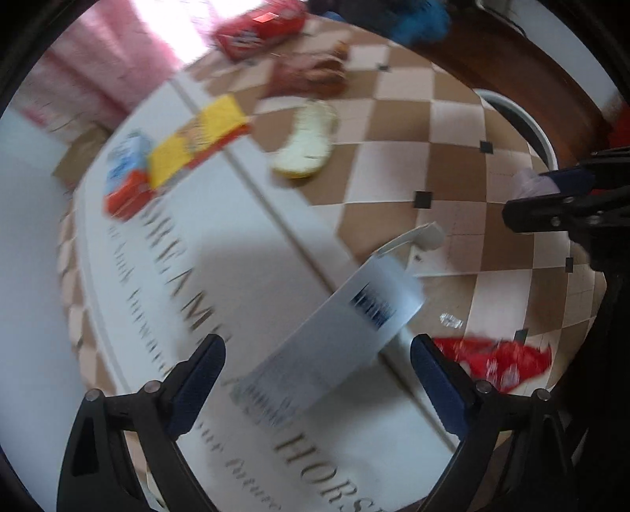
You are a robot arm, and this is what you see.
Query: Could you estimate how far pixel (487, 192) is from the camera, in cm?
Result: Depth: 12.3 centimeters.
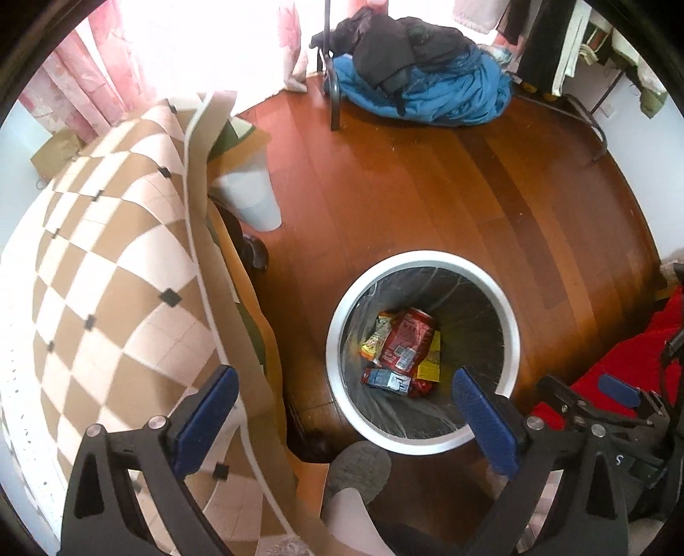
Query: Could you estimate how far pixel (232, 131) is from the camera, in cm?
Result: Depth: 30.0 centimeters.
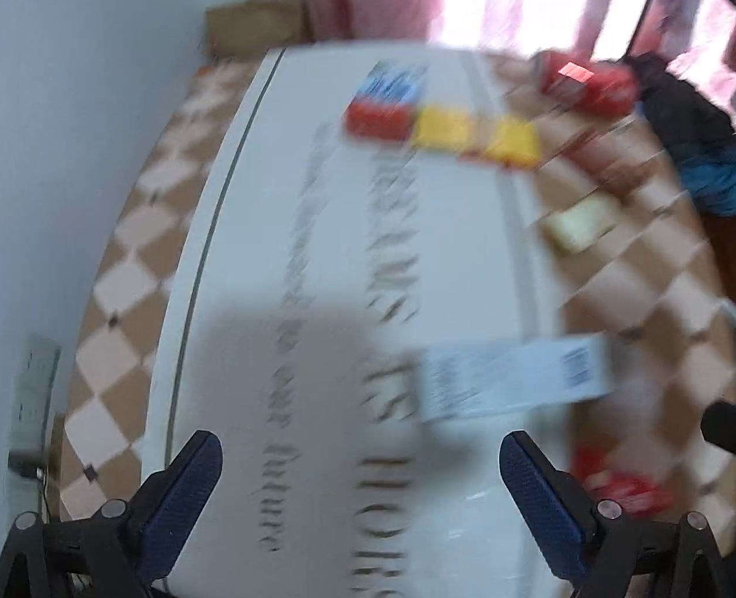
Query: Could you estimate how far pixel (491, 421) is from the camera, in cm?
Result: Depth: 17.5 centimeters.
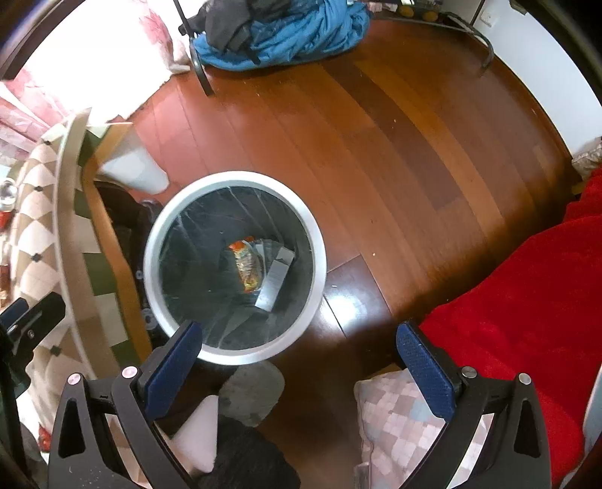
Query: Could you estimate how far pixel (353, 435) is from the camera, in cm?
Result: Depth: 47.2 centimeters.
